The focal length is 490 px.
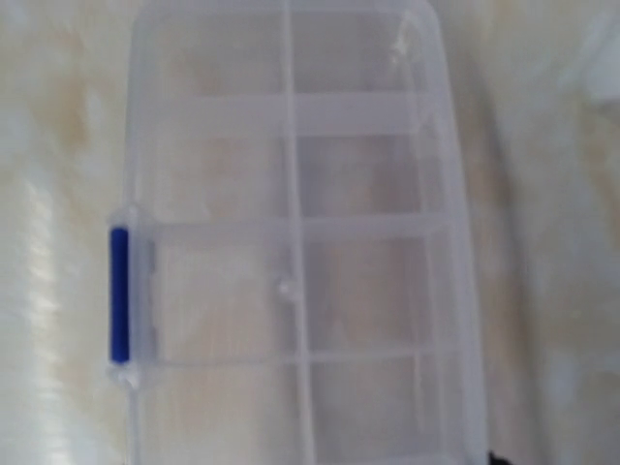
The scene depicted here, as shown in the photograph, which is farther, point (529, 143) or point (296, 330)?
point (529, 143)

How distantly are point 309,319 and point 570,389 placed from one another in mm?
91

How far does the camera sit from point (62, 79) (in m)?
0.173

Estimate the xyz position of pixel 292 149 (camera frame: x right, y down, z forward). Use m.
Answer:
(-0.004, -0.028, 0.164)

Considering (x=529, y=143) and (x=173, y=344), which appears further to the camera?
(x=529, y=143)

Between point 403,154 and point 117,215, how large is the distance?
0.326ft

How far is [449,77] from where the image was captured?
0.179 metres

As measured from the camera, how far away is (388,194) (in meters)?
0.165

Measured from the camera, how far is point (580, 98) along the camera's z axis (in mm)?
180

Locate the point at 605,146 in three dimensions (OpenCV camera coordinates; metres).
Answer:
(0.118, -0.034, 0.174)

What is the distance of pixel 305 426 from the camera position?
0.144 m

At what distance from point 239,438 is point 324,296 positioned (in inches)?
2.00

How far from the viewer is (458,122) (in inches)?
6.85

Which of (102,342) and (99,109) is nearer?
(102,342)

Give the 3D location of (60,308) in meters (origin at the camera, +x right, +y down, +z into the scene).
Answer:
(-0.080, 0.025, 0.150)

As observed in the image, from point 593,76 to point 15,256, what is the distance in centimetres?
23.2

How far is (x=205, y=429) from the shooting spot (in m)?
0.143

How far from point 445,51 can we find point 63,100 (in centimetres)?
14.7

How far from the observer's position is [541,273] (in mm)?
160

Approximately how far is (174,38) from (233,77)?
0.099 feet

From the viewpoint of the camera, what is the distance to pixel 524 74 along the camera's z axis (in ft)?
0.595
